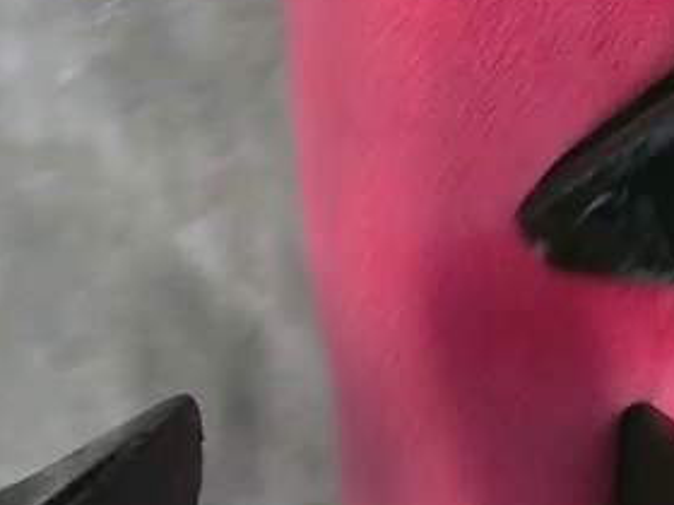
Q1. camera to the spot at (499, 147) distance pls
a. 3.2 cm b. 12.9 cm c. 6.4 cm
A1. b.

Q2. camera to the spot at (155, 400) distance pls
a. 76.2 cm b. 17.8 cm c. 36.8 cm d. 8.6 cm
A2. b.

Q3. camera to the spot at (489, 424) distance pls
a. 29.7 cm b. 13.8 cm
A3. b.

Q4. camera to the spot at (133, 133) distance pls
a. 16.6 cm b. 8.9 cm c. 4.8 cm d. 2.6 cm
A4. a.

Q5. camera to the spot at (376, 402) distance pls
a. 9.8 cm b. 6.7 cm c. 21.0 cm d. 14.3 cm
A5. d.

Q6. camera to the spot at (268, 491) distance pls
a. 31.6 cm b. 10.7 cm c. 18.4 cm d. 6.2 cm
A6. c.

